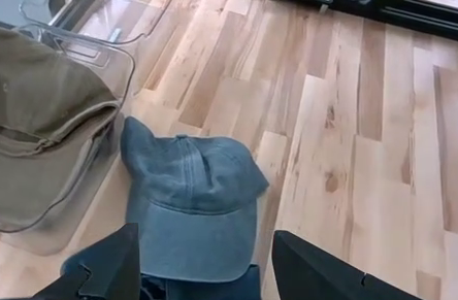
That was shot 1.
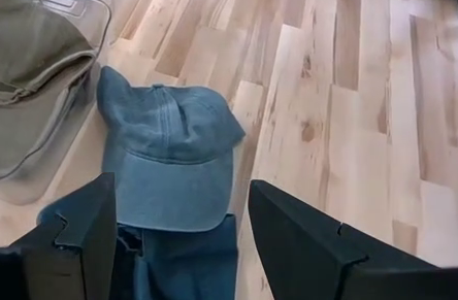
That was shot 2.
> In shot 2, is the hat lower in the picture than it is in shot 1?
no
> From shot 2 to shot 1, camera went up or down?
up
